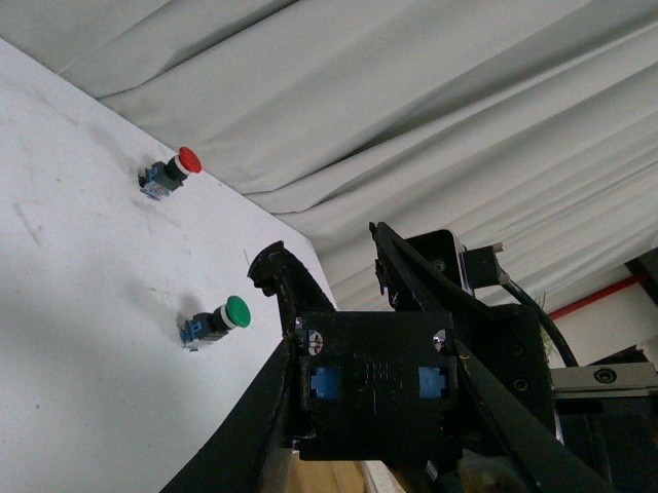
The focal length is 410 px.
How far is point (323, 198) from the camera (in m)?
0.886
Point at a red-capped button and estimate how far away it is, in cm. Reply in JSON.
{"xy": [190, 161], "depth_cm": 51.8}
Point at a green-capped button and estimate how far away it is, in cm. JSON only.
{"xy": [239, 312], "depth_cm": 45.3}
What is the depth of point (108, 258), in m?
0.411
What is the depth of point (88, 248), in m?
0.394
